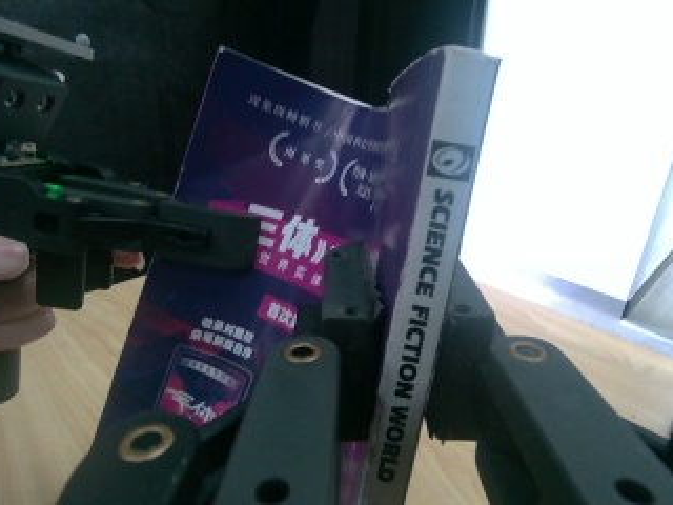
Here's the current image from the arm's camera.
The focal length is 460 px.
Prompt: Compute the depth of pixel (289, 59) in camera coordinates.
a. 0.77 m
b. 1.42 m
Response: b.

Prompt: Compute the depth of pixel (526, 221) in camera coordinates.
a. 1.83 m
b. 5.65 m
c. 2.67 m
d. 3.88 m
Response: a.

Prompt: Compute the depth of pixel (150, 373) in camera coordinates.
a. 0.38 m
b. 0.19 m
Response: b.

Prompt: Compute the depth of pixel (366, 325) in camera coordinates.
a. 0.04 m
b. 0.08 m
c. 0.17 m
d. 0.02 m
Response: b.

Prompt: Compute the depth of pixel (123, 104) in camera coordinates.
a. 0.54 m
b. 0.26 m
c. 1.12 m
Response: c.

